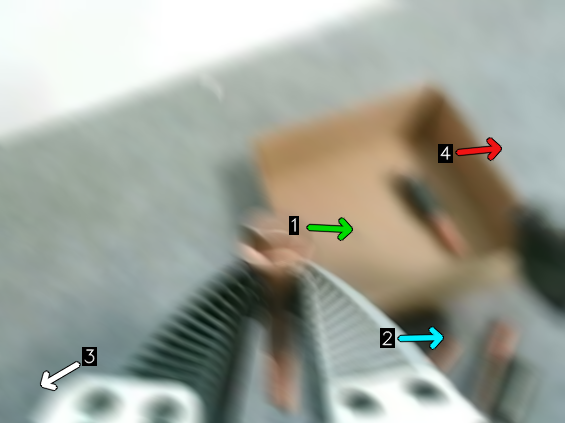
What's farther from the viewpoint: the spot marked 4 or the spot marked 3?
the spot marked 4

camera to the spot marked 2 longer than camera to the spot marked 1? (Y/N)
N

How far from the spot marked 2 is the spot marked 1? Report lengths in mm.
100 mm

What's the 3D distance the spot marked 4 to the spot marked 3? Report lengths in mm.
398 mm

